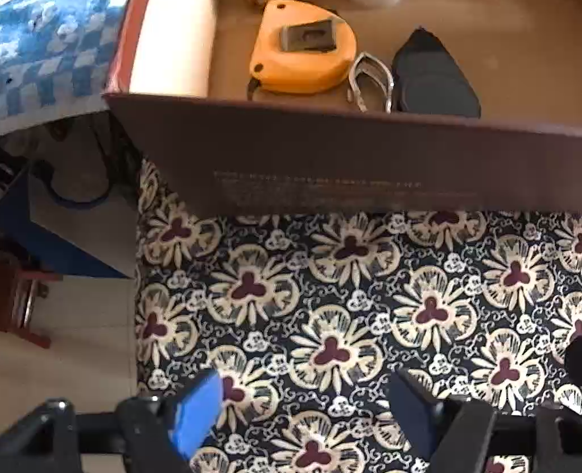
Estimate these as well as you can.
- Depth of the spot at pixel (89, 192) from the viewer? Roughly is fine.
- 0.65m.
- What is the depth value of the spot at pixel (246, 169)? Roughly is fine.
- 0.15m.
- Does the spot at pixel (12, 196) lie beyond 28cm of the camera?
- Yes.
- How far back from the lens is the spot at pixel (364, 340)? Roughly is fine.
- 0.19m.
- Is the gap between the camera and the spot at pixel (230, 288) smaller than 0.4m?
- Yes.
